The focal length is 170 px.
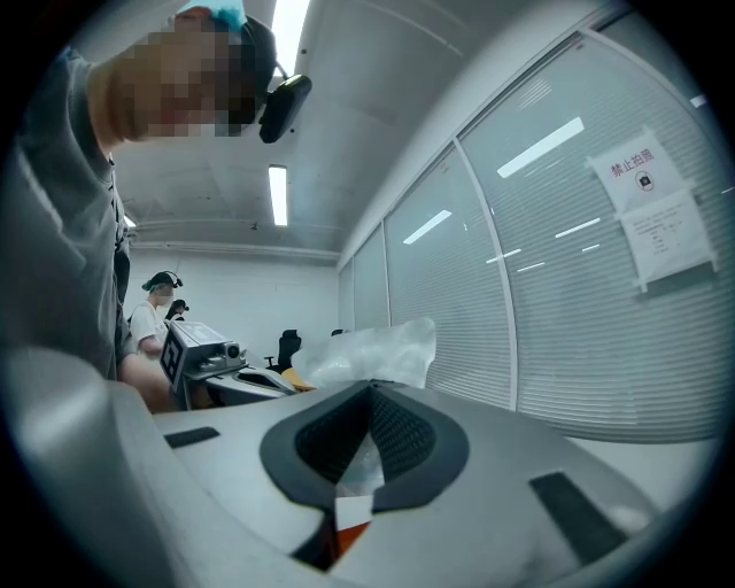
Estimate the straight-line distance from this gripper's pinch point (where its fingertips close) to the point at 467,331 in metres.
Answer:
0.90

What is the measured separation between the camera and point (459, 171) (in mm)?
830

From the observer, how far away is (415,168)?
3.912ft

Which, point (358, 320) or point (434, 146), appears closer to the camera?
point (434, 146)

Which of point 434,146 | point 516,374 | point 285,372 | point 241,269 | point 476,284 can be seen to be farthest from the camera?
point 241,269

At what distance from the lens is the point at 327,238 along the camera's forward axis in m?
3.46

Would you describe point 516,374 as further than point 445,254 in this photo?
No

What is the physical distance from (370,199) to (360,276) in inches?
40.53

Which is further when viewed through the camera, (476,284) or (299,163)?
(299,163)

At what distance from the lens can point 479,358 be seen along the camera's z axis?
741mm

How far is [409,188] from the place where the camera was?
1295mm

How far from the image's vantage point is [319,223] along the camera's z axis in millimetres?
3381

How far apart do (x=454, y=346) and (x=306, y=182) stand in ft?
9.72

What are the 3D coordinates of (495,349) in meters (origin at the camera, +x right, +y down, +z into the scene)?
(0.582, 0.259, 0.668)

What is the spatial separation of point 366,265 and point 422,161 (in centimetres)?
130.8

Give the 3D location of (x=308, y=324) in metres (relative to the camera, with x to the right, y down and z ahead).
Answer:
(-1.195, 0.626, 3.326)

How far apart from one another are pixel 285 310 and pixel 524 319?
351.0 centimetres

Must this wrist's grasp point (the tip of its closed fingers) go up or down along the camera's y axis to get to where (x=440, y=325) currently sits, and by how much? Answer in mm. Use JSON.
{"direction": "down", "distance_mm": 147}

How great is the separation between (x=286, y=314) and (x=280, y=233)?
5.330 feet

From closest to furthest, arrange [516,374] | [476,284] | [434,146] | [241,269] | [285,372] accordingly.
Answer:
1. [516,374]
2. [476,284]
3. [434,146]
4. [285,372]
5. [241,269]

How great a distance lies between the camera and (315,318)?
3.40 meters

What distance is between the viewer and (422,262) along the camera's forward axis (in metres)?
1.19

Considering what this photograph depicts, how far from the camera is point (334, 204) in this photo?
115.58 inches

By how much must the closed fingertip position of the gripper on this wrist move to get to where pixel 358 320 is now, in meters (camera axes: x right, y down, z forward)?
(-0.122, 0.331, 2.252)

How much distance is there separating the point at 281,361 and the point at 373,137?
3.79 metres

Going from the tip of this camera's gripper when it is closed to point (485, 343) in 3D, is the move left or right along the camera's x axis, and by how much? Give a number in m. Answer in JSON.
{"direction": "right", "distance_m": 0.567}

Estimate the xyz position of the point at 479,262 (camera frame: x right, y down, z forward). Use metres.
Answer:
(0.553, -0.153, 0.769)
